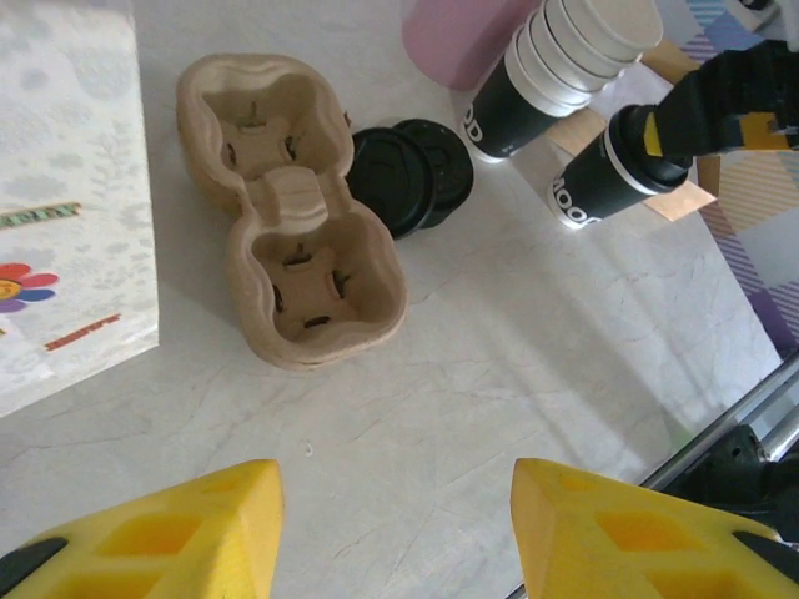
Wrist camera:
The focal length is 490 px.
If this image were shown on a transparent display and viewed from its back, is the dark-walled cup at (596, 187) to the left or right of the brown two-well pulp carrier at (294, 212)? left
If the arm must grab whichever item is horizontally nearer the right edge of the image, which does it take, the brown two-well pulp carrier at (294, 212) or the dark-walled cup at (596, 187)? the dark-walled cup
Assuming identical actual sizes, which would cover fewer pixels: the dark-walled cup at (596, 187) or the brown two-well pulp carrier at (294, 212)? the dark-walled cup
